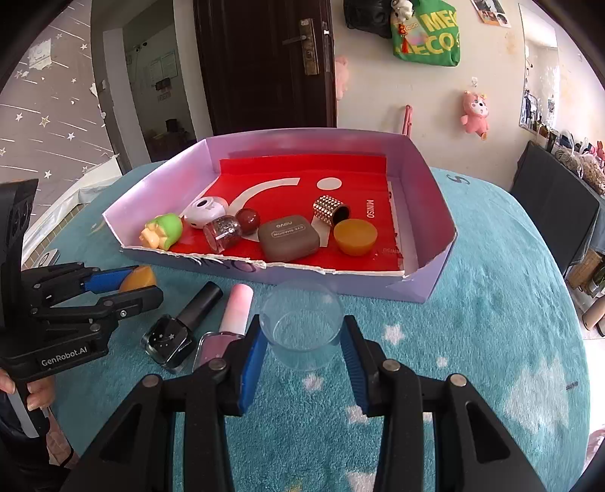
How far is the spot at 382,140 from me, looking through this camera?
A. 0.13 meters B. 0.26 meters C. 0.53 meters
Answer: B
Camera distance of the spot at 342,109?
A. 0.65 meters B. 1.00 meters C. 0.28 meters D. 0.42 meters
Answer: B
How far back from the lens is the spot at 394,106?
A. 0.90 meters B. 0.28 meters C. 0.61 meters D. 0.41 meters
Answer: A
Could you check if the spot at 412,373 is closer to the camera than 0.1 meters?
A. No B. Yes
Answer: B
Depth to the spot at 154,186, please.
A. 0.35 meters B. 0.24 meters C. 0.17 meters D. 0.11 meters
Answer: B
